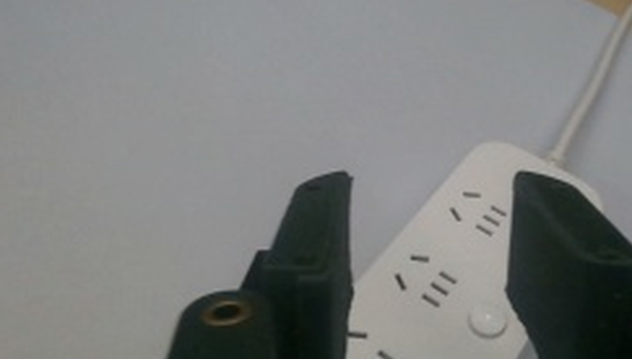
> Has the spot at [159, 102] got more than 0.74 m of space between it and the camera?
No.
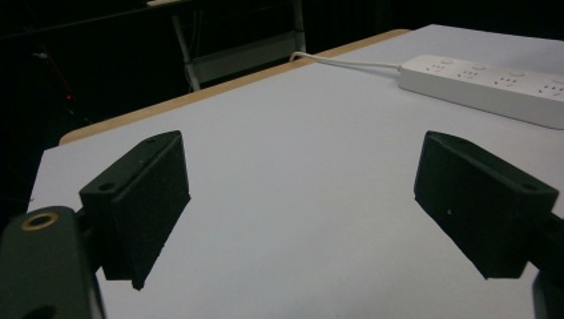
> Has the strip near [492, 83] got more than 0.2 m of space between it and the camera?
Yes.
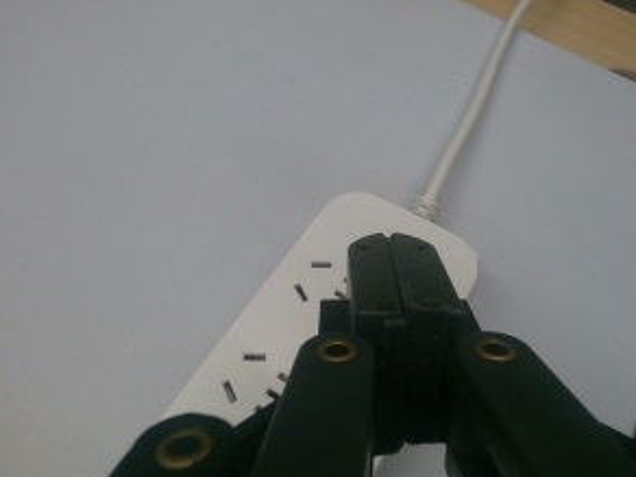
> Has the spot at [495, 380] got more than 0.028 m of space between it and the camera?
Yes.
